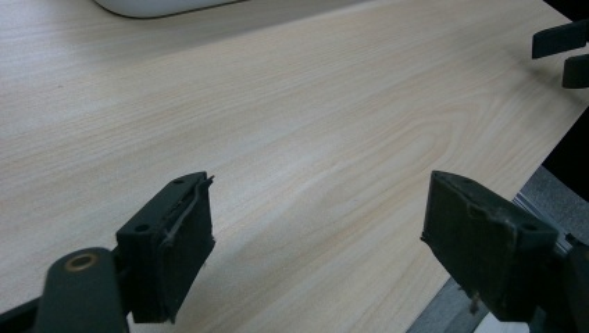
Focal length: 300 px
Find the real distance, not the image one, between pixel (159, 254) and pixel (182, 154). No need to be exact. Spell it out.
nine centimetres
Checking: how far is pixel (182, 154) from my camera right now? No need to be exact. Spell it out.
fifteen centimetres
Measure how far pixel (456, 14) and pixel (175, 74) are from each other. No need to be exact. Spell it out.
thirty-two centimetres
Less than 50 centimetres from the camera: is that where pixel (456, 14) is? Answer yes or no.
yes
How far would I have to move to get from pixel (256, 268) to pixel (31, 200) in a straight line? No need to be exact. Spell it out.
nine centimetres
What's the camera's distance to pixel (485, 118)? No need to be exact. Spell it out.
twenty-four centimetres
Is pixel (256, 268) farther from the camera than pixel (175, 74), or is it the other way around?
pixel (175, 74)
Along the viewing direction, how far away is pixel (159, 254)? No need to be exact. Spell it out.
six centimetres
